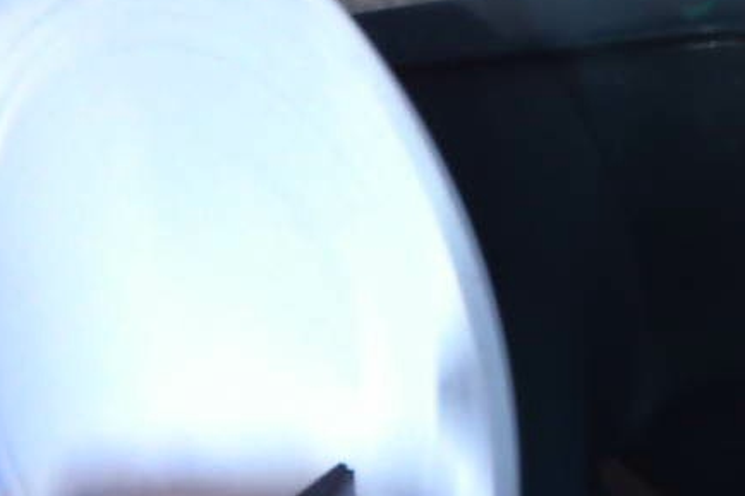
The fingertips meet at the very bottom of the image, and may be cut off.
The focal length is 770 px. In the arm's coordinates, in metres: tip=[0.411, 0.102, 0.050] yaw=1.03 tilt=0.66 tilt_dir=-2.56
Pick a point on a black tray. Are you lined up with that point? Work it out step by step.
Black tray: at (735, 235)
Spot straight below the gripper: (495, 480)
Gap right in the image ≈ 0.035 m
Gap up in the image ≈ 0.041 m
Image right, in the arm's axes = (cos(yaw), sin(yaw)) = (cos(1.03), sin(1.03)) = (0.515, 0.857)
Image up, in the arm's axes = (-sin(yaw), cos(yaw)) = (-0.857, 0.515)
Move = gap right × image right + gap up × image up = 0.035 × (0.515, 0.857) + 0.041 × (-0.857, 0.515) = (-0.017, 0.051) m
Target = tip + move = (0.411, 0.102) + (-0.017, 0.051) = (0.394, 0.153) m
Distance to move = √((-0.017)² + 0.051²) = 0.054 m
Lined up (within 0.02 m)? 0.054 ≥ 0.02, so no
